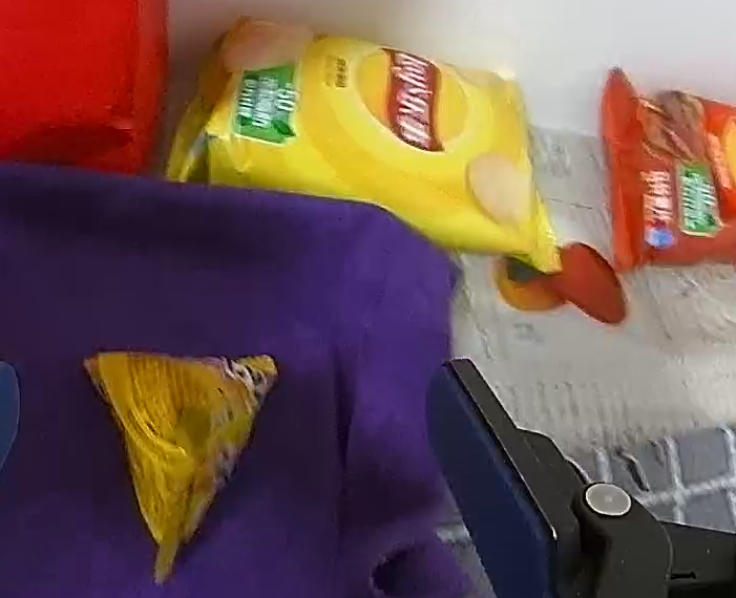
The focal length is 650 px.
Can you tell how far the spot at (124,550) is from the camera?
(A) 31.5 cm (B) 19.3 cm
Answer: B
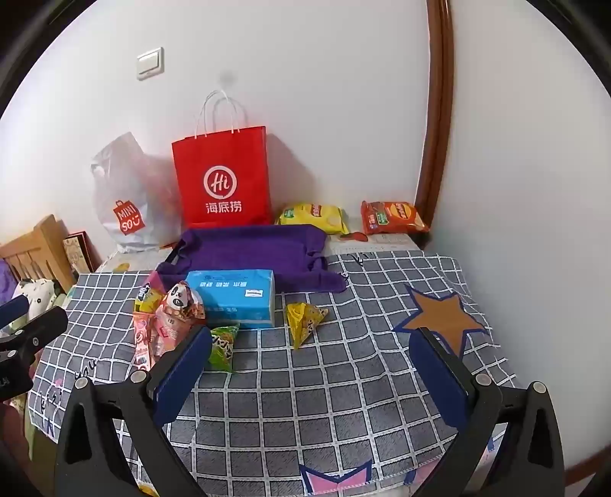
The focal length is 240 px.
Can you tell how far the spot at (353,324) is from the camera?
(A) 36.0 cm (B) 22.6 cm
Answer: A
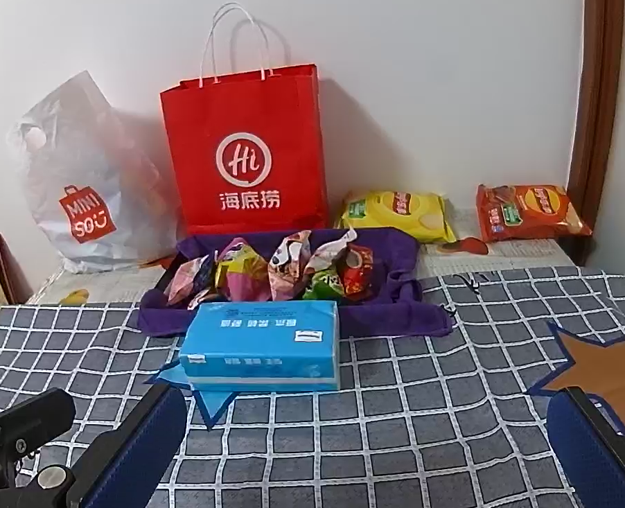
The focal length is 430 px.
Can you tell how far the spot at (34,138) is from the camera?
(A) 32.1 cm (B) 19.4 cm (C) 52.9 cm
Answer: C
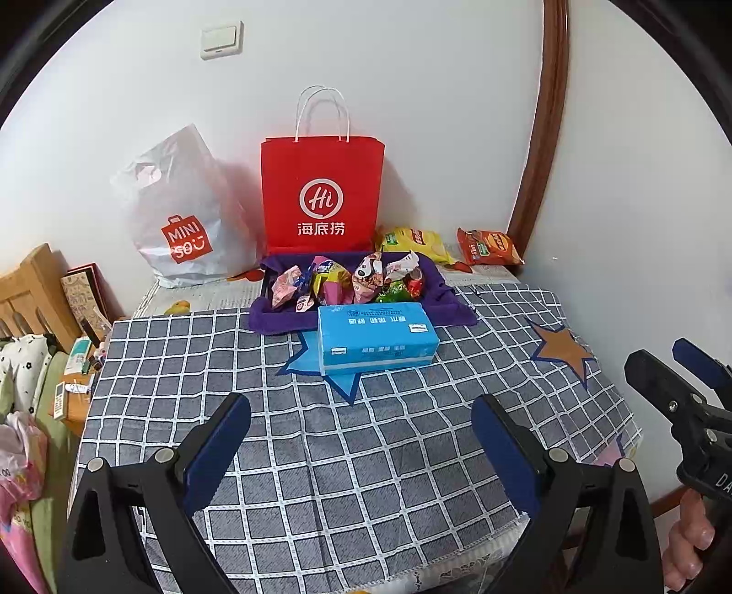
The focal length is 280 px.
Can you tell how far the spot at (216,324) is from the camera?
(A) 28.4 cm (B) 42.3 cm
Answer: B
